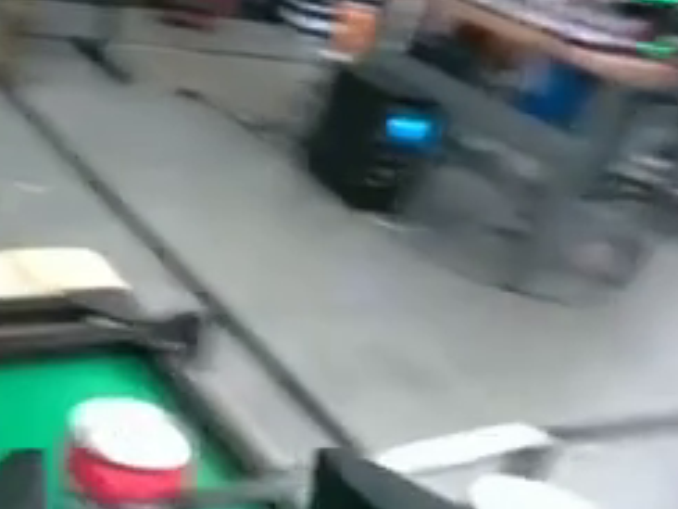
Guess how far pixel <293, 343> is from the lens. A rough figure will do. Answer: 261 centimetres
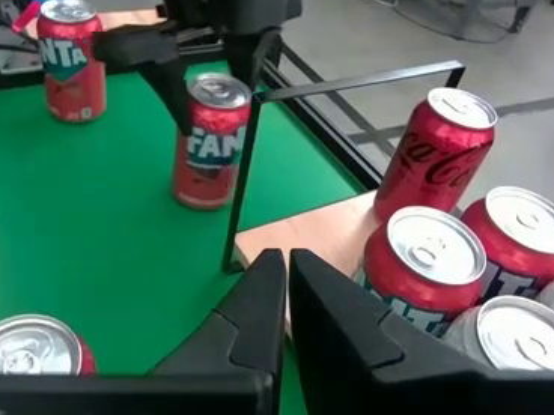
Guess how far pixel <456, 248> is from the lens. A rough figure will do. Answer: 27 centimetres
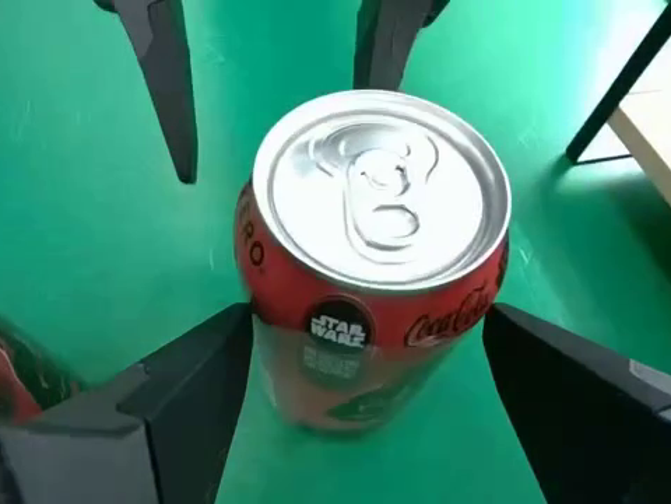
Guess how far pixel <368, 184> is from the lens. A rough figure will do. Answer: 9 centimetres
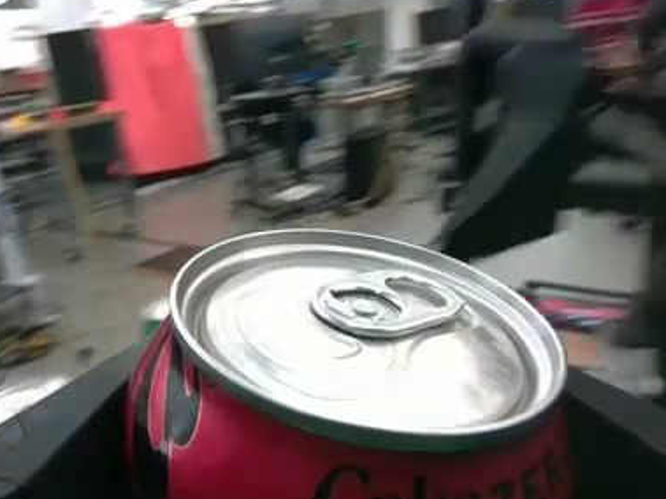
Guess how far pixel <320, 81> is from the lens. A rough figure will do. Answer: 448 centimetres
